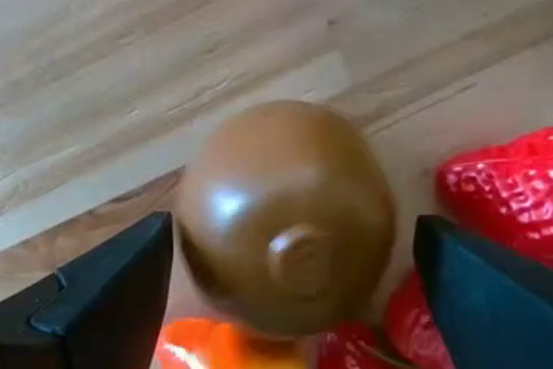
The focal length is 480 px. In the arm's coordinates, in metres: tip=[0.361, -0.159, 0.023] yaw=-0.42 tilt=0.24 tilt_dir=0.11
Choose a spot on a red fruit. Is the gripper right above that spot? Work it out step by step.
Red fruit: pixel (527, 191)
Where the gripper would land: (292, 237)
Offset right in the image ~ 0.044 m
Offset up in the image ~ 0.013 m
Image right, in the arm's axes = (cos(yaw), sin(yaw)) = (cos(-0.42), sin(-0.42)) = (0.913, -0.408)
Image up, in the arm's axes = (-sin(yaw), cos(yaw)) = (0.408, 0.913)
Move = offset right * image right + offset up * image up = 0.044 * (0.913, -0.408) + 0.013 * (0.408, 0.913) = (0.045, -0.006) m
Target = tip + move = (0.361, -0.159) + (0.045, -0.006) = (0.406, -0.165) m
Distance to move = sqrt(0.045**2 + (-0.006)**2) = 0.045 m
Lined up (within 0.02 m)? 0.045 >= 0.02, so no
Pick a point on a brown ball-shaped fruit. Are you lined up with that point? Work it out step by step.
Brown ball-shaped fruit: pixel (285, 217)
Where the gripper would land: (292, 237)
Offset right in the image ~ -0.008 m
Offset up in the image ~ 0.012 m
Image right, in the arm's axes = (cos(yaw), sin(yaw)) = (cos(-0.42), sin(-0.42)) = (0.913, -0.408)
Image up, in the arm's axes = (-sin(yaw), cos(yaw)) = (0.408, 0.913)
Move = offset right * image right + offset up * image up = -0.008 * (0.913, -0.408) + 0.012 * (0.408, 0.913) = (-0.002, 0.014) m
Target = tip + move = (0.361, -0.159) + (-0.002, 0.014) = (0.359, -0.145) m
Distance to move = sqrt((-0.002)**2 + 0.014**2) = 0.014 m
Lined up (within 0.02 m)? 0.014 < 0.02, so yes
